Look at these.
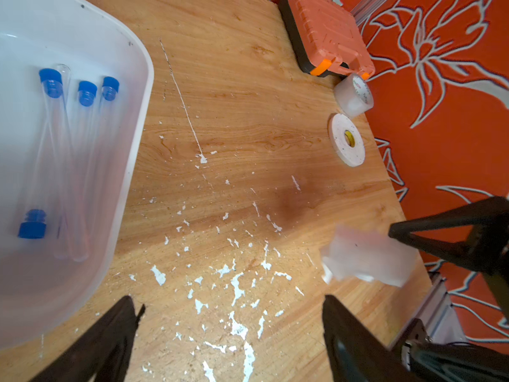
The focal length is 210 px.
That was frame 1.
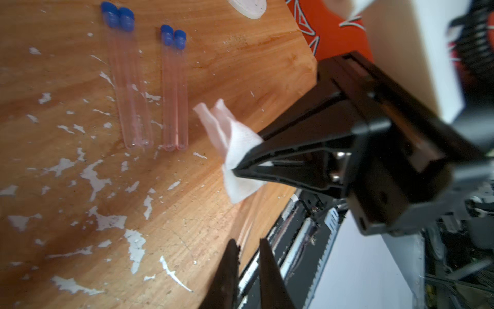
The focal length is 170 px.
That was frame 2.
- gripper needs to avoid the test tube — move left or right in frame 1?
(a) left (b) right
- (b)
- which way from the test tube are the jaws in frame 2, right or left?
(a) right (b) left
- (a)
